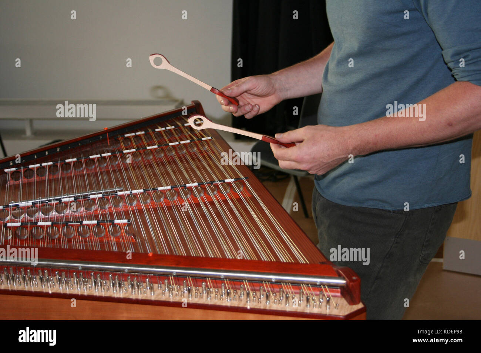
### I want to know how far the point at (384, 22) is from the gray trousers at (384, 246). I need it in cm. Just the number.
53

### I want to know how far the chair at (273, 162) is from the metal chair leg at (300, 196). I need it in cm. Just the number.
36

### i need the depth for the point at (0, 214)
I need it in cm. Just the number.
169

